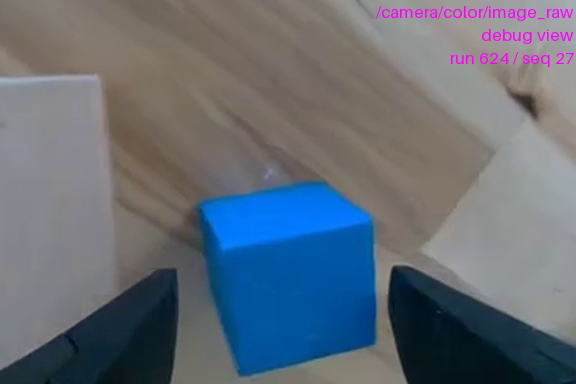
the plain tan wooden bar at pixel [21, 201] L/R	left
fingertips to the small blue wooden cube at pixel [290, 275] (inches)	0.4
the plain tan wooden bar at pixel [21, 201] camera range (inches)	4.0
